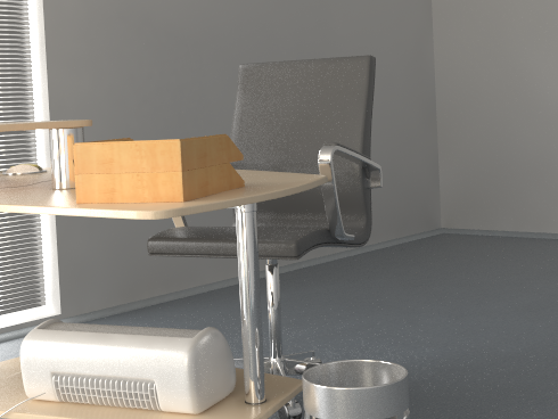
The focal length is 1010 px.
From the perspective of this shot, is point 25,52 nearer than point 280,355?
No

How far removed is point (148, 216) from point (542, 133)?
4.81 meters

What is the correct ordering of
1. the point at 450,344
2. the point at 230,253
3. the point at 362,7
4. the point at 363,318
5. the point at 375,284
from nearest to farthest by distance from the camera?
1. the point at 230,253
2. the point at 450,344
3. the point at 363,318
4. the point at 375,284
5. the point at 362,7

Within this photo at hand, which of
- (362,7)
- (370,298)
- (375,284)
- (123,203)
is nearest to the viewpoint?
(123,203)

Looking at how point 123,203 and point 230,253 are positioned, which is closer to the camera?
point 123,203

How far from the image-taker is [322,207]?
10.6 ft

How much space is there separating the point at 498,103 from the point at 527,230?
820mm

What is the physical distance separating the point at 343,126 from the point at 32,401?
54.2 inches

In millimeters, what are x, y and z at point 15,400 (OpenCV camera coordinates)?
(-580, 418, 2265)

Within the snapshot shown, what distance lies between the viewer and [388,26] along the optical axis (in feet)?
20.3

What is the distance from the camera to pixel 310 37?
221 inches

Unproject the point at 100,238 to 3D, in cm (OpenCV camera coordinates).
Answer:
(-79, 13, 452)

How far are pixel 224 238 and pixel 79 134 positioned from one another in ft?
2.11

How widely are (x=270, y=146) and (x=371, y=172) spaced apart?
0.36m

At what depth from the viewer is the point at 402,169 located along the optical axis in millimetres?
6338

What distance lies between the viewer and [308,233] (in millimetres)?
2791

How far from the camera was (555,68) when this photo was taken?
6.05 meters

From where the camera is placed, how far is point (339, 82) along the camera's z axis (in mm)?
3234

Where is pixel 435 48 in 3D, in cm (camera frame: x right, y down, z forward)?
(103, -106, 657)

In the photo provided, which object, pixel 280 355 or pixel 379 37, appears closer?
pixel 280 355

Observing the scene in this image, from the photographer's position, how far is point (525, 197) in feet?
20.6

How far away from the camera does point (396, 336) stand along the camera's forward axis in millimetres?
3871

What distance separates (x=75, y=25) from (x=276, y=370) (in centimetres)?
200
